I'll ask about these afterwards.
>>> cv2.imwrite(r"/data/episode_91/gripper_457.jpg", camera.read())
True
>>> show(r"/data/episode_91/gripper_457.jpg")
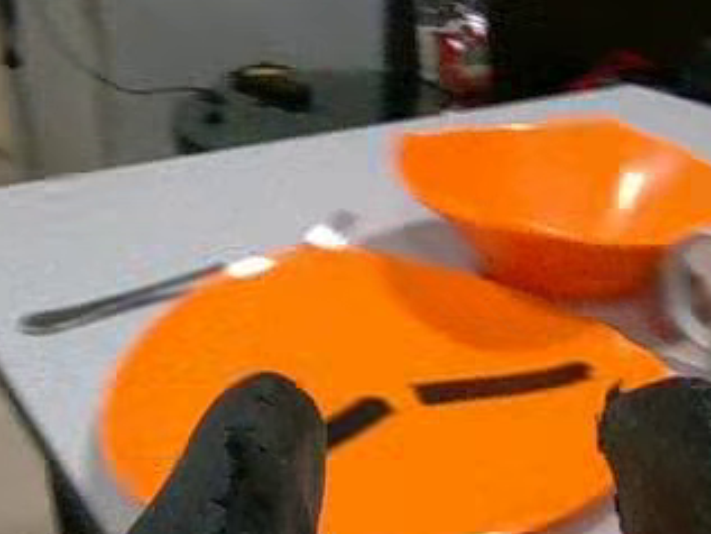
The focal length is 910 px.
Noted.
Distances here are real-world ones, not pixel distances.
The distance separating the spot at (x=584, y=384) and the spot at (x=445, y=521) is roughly 10.9 centimeters.
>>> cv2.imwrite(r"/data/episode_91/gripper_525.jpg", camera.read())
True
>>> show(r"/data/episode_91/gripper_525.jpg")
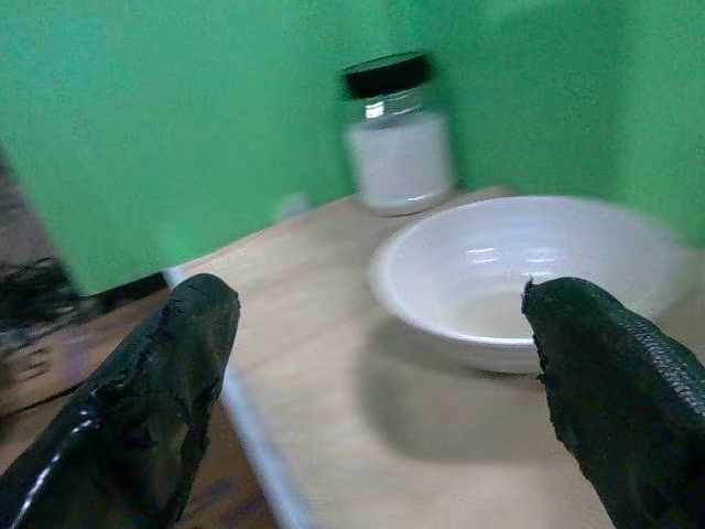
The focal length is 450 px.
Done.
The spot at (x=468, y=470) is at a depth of 22.0 centimeters.
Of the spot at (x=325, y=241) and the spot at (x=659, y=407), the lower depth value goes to the spot at (x=659, y=407).
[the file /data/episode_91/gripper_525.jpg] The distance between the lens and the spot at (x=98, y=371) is 6.4 centimeters.
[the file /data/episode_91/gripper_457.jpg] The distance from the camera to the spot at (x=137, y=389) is 37.1 centimeters.
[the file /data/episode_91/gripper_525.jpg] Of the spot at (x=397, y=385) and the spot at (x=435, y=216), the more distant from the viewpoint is the spot at (x=435, y=216).
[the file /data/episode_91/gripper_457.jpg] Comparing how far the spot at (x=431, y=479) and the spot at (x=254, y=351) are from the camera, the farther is the spot at (x=254, y=351).
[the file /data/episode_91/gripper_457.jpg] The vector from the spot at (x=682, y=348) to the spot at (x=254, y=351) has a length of 20.0 centimeters.
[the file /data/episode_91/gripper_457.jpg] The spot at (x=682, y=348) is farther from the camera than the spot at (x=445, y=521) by 11.1 centimeters.
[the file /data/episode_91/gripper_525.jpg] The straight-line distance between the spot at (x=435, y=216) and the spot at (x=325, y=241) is 17.4 centimeters.
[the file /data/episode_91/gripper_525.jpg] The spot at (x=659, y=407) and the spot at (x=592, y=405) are 1.6 centimeters apart.
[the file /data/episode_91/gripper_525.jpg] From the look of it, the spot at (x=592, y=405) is 7.7 centimeters from the camera.
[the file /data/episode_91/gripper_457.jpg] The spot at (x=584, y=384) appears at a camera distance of 38.4 centimeters.
